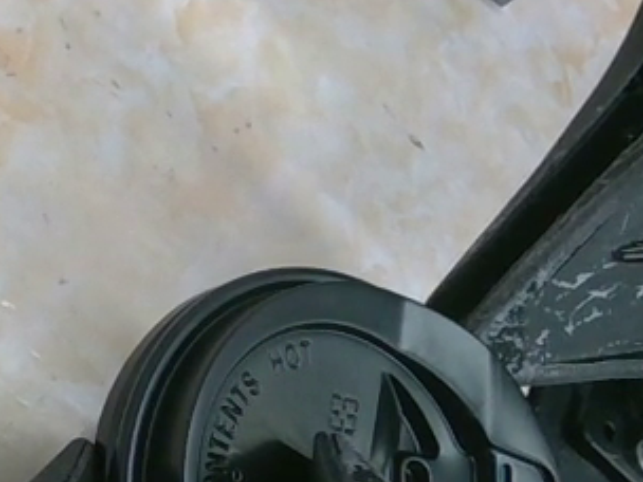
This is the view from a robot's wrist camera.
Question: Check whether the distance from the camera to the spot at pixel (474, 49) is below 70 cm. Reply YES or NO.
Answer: YES.

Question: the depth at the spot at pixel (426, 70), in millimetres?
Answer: I'd say 373 mm.

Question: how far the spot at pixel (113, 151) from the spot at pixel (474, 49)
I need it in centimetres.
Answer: The distance is about 19 cm.

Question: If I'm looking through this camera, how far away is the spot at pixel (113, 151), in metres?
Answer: About 0.27 m.

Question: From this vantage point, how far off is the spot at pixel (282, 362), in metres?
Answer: About 0.15 m.

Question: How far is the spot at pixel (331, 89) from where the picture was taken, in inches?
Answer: Looks like 13 in.

